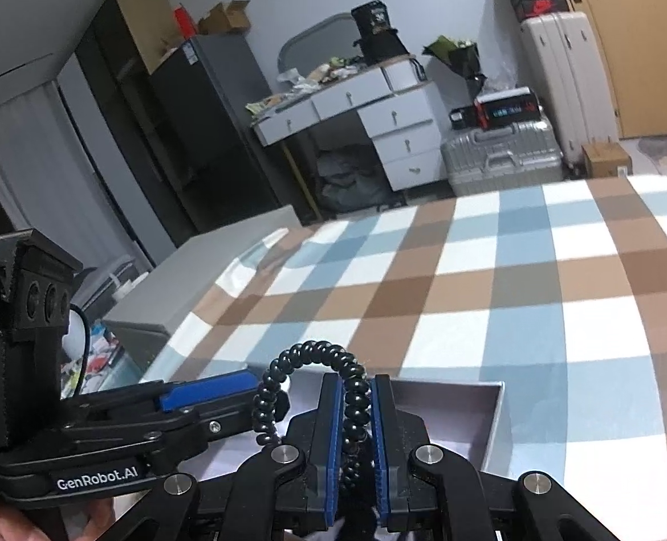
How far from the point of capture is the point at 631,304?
0.196m

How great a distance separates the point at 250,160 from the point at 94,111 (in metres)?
1.763

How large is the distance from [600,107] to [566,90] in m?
0.165

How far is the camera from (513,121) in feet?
3.644

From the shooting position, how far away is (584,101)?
1049 millimetres

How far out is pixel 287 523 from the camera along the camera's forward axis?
62 mm

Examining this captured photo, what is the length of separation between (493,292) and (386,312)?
10.5 cm

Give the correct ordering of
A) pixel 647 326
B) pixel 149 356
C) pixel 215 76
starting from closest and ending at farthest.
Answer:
1. pixel 647 326
2. pixel 149 356
3. pixel 215 76

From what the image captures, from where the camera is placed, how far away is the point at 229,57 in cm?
182.5

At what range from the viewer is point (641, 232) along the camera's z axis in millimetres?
249

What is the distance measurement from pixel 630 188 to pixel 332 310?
1.328ft

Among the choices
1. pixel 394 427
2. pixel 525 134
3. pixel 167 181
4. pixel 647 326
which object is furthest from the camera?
pixel 167 181

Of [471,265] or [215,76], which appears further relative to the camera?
[215,76]

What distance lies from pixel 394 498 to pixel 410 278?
317 mm

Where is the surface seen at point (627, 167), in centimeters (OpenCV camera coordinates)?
(105.1, -40.2, 90.0)

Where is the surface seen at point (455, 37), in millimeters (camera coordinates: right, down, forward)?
(631, -1284, 1520)

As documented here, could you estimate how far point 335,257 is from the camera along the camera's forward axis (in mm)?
501

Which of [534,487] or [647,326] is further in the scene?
[647,326]

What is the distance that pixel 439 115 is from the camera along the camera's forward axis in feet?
4.988

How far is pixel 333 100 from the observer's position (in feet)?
5.137

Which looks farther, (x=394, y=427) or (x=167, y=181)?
(x=167, y=181)

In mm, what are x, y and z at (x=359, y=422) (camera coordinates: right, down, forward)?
(9, 53, 116)

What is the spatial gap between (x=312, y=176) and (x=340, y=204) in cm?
32.0
